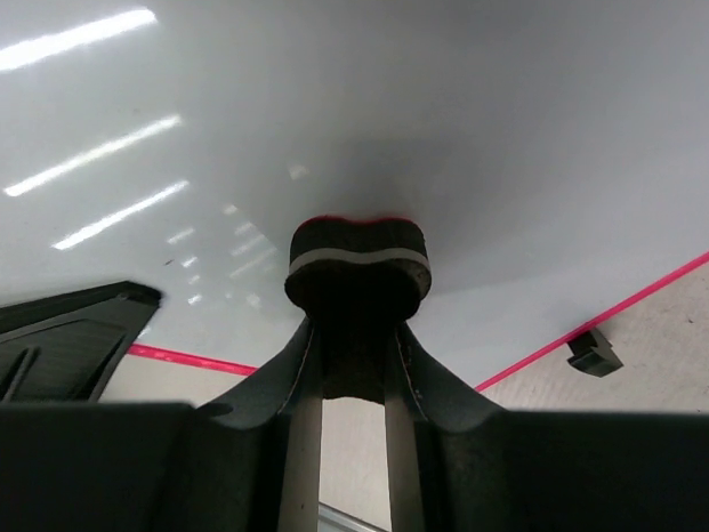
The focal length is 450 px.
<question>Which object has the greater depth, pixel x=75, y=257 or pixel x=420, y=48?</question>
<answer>Pixel x=75, y=257.</answer>
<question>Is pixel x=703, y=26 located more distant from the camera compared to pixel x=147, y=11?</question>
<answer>Yes.</answer>
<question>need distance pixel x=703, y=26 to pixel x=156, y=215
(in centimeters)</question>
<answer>14.5 centimetres.</answer>
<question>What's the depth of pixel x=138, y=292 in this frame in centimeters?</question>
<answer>13.1 centimetres.</answer>
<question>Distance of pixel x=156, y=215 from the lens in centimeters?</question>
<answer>11.9 centimetres.</answer>
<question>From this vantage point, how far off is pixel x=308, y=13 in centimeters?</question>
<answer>9.2 centimetres.</answer>
